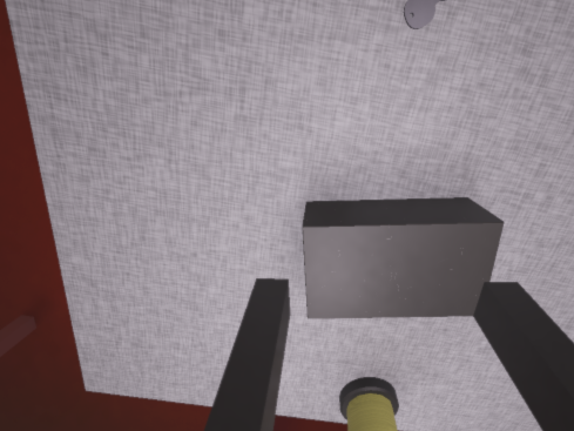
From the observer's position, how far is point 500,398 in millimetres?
414

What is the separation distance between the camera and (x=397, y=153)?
0.30 m

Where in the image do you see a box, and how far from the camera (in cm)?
(397,257), 26.7 cm

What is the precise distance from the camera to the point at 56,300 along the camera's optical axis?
1.61m

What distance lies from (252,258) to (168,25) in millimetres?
251

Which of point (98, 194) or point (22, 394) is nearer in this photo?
point (98, 194)

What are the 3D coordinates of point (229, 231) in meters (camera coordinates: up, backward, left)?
(-0.021, -0.361, 0.066)

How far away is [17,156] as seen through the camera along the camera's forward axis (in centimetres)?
134.1

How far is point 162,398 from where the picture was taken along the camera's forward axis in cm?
48.4

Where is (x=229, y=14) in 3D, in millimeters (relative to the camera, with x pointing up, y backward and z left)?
(180, -280, 49)

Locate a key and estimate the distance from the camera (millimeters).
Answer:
[427, 4], 252 millimeters

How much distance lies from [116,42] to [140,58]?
0.075 feet

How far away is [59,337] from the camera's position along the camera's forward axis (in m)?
1.71

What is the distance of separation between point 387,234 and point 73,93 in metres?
0.34

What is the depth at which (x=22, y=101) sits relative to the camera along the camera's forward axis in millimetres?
1253

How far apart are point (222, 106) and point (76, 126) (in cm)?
15.6

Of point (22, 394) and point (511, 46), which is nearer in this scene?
point (511, 46)

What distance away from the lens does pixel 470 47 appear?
262 mm
